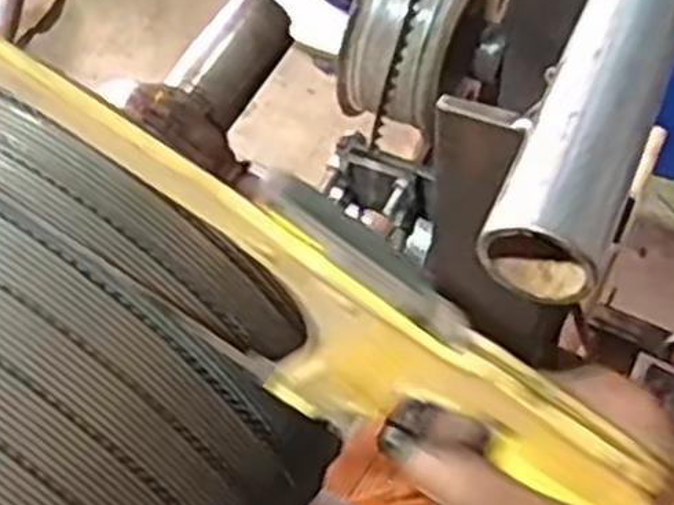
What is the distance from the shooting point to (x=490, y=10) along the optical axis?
0.42 metres

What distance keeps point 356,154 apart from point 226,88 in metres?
0.27

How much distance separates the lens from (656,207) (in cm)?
159.2

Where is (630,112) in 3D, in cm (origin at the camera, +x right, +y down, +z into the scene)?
(8.8, -4.3, 30.4)

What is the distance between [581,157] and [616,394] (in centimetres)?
10.8

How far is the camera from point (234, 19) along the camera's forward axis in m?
0.68

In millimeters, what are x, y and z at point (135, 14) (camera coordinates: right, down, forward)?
(-381, -452, 1763)

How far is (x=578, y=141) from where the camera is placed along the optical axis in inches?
11.40

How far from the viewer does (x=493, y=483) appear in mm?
346

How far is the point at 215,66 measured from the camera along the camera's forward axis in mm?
661

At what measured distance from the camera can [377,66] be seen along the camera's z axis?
1.294 feet

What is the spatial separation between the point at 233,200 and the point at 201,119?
1.044ft

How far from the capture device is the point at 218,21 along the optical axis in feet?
2.21

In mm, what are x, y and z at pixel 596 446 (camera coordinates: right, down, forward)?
(77, 58, 316)

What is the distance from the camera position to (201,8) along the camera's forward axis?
1757mm
